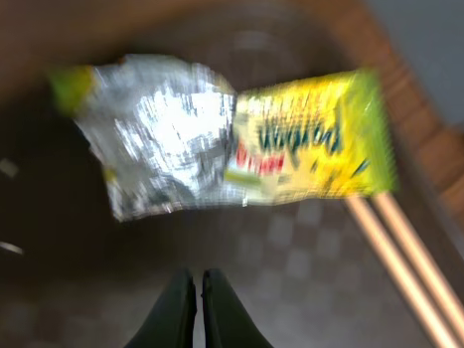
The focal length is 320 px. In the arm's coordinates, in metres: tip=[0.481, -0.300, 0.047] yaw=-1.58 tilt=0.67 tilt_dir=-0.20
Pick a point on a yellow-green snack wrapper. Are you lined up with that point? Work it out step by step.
Yellow-green snack wrapper: at (310, 125)
Spot straight below the gripper: (180, 266)
Gap right in the image ≈ 0.060 m
Gap up in the image ≈ 0.065 m
Image right, in the arm's axes = (cos(yaw), sin(yaw)) = (cos(-1.58), sin(-1.58)) = (-0.009, -1.000)
Image up, in the arm's axes = (-sin(yaw), cos(yaw)) = (1.000, -0.009)
Move = gap right · image right + gap up · image up = 0.060 · (-0.009, -1.000) + 0.065 · (1.000, -0.009) = (0.064, -0.061) m
Goal = tip + move = (0.481, -0.300) + (0.064, -0.061) = (0.545, -0.361) m
Length of the move = √(0.064² + (-0.061)²) = 0.088 m
Lined up (within 0.02 m)? 0.088 ≥ 0.02, so no
